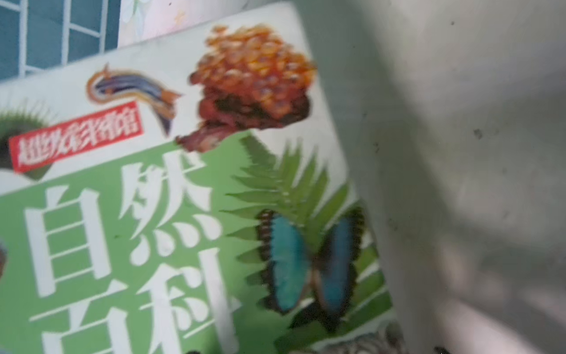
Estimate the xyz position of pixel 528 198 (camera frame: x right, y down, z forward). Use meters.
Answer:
(0.084, 0.007, 0.094)

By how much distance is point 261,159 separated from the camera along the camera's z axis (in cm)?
11.6

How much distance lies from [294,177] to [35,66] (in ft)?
1.538

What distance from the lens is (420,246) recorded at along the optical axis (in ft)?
0.396

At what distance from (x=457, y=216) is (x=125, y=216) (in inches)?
4.93

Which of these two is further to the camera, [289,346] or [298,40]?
[298,40]

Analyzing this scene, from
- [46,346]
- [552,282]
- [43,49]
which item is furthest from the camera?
[43,49]

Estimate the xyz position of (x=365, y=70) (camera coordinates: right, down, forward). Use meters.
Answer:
(0.040, -0.047, 0.144)

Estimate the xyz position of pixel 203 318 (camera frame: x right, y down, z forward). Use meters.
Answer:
(-0.027, 0.046, 0.105)

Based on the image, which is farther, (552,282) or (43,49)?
(43,49)

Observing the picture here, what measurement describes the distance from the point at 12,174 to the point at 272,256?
10.1 centimetres

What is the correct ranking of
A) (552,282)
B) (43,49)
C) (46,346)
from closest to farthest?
(552,282)
(46,346)
(43,49)

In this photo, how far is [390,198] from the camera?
131mm

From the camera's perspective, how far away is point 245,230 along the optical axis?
4.36 inches

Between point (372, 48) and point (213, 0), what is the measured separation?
162mm

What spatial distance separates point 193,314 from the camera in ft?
0.346

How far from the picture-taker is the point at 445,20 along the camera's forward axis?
0.117 meters

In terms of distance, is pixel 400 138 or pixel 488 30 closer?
pixel 488 30

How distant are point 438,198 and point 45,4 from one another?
0.516 m

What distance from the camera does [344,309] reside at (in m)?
0.102

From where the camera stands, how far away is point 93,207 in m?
0.117

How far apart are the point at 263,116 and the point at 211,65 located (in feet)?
0.099

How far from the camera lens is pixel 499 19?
103mm
